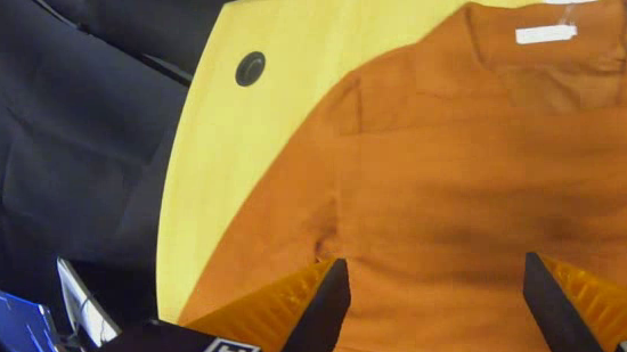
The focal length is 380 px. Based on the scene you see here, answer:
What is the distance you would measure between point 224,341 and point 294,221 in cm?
28.7

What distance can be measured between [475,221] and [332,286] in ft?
0.573

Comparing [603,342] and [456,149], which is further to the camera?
[456,149]

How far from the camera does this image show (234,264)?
42.9 cm

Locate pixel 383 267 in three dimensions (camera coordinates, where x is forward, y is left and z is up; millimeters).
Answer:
(324, -58, -96)

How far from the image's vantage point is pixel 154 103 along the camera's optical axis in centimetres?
73.9

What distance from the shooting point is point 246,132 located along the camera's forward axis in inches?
18.77

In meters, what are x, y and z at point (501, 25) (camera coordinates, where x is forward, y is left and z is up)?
(0.288, -0.174, 0.162)

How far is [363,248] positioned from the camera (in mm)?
333

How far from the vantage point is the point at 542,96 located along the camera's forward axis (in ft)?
0.852

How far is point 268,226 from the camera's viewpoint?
39.8cm

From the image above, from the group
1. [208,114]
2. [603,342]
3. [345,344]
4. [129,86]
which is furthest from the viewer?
[129,86]

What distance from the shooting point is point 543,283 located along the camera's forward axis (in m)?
0.116

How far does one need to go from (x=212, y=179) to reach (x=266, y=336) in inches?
16.73

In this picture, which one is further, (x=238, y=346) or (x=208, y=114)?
(x=208, y=114)

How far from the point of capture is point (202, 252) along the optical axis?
1.640 feet

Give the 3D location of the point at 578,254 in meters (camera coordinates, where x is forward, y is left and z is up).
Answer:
(0.219, -0.189, -0.079)

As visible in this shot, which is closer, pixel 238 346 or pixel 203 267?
pixel 238 346

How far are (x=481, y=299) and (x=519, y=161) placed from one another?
0.134 meters

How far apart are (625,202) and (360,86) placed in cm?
27.5

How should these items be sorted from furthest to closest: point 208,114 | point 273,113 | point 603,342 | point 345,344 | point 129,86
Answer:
1. point 129,86
2. point 208,114
3. point 273,113
4. point 345,344
5. point 603,342

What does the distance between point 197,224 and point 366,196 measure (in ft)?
0.967

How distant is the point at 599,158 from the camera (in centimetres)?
21.8
